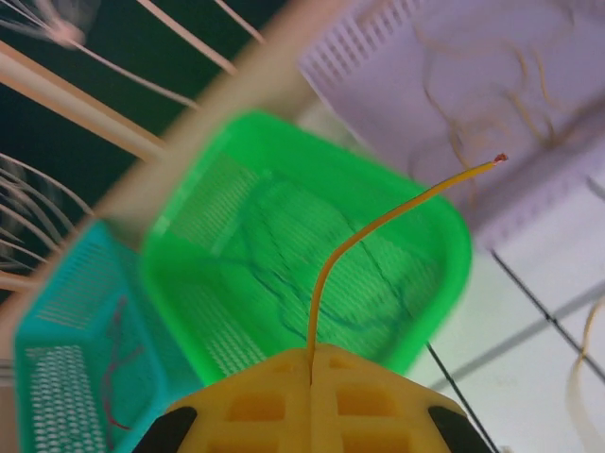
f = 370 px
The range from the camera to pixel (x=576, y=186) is 13 in.
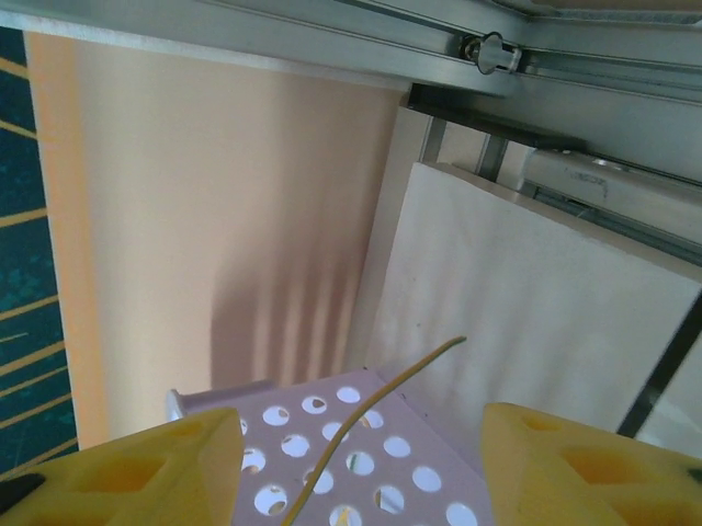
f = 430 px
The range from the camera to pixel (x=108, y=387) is 7 in.
